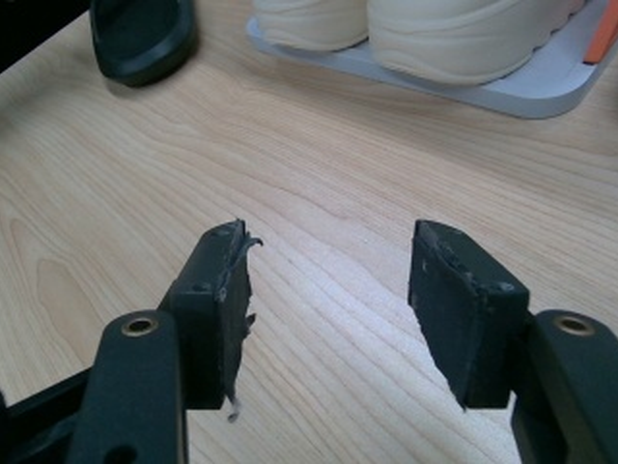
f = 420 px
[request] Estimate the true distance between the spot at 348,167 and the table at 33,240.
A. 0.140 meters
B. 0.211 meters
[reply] B
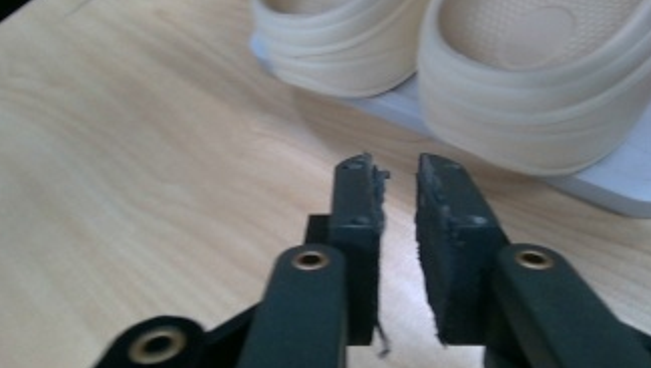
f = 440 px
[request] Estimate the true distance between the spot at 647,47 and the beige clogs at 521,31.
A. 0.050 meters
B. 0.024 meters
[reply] A
